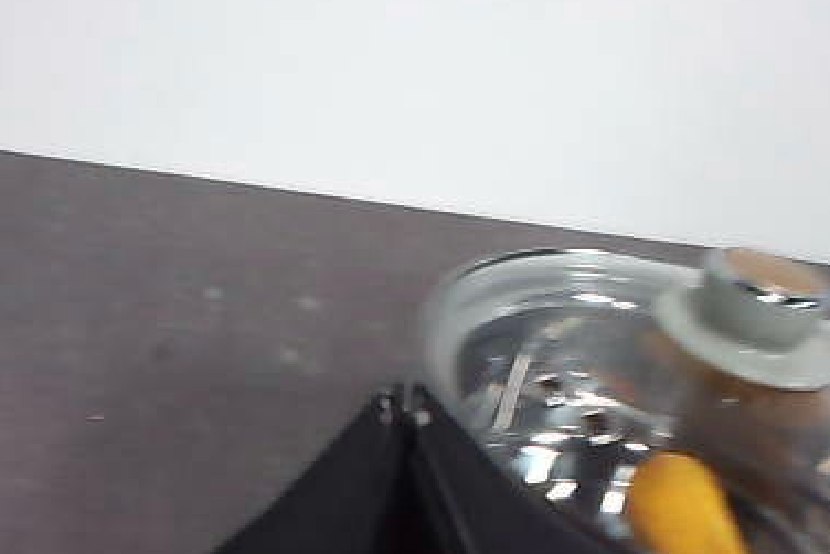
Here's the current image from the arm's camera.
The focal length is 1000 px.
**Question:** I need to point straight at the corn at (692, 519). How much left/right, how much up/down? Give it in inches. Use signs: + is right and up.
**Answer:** +4.6, -7.2

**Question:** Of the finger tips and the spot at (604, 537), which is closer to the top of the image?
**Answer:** the finger tips

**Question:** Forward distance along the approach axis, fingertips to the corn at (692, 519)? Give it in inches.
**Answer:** 8.7

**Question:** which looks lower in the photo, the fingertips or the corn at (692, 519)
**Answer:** the corn at (692, 519)

